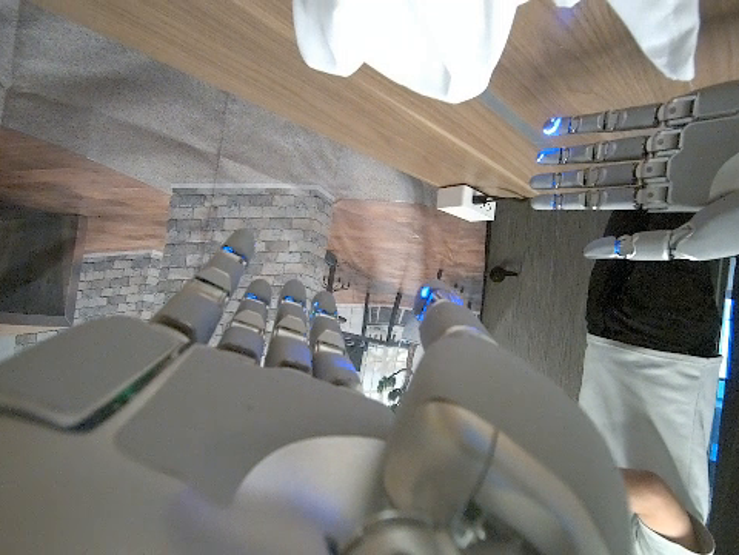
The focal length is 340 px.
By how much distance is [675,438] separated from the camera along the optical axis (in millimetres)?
1002

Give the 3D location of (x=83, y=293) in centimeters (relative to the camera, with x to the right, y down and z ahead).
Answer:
(-34.3, 1.8, 39.8)

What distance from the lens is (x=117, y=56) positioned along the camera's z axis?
41.0cm

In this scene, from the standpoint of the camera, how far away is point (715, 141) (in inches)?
12.24

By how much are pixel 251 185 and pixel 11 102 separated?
0.888ft

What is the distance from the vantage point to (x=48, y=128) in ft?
1.220

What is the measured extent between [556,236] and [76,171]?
6.287 feet

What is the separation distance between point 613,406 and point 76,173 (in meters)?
1.401

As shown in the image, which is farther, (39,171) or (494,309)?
(494,309)

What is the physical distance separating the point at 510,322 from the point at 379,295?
134.9cm

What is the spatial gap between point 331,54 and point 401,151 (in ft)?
1.160

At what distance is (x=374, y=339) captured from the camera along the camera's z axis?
2.519 ft

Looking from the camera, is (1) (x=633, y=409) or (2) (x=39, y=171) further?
(1) (x=633, y=409)

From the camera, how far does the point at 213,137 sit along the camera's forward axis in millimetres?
492

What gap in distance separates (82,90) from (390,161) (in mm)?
462

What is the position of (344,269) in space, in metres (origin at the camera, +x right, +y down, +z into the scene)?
(-0.052, -0.015, 0.692)

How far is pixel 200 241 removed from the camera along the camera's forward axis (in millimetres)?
492

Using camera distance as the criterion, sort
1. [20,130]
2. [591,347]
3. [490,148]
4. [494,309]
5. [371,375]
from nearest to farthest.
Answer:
[20,130], [490,148], [371,375], [591,347], [494,309]

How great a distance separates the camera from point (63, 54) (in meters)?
0.378

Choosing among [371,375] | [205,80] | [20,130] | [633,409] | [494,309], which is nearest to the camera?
[20,130]

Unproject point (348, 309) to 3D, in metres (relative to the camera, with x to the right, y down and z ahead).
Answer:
(-0.044, 0.061, 0.707)

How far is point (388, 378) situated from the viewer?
814 millimetres

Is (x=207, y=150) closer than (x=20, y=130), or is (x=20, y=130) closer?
(x=20, y=130)
